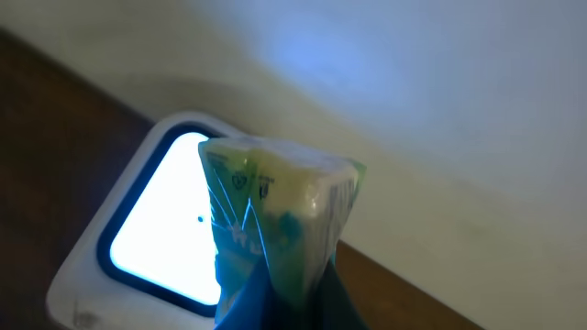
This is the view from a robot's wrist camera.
Question: I'd like the distance from the camera to the glowing rounded scanner at (156,229).
Answer: Around 14.6 cm

Question: How much distance separates the camera from the spot at pixel (508,224)?
Answer: Around 18.8 cm

Question: Tell me the distance between the spot at pixel (456,226) and the glowing rounded scanner at (156,229).
Answer: Around 19.4 cm

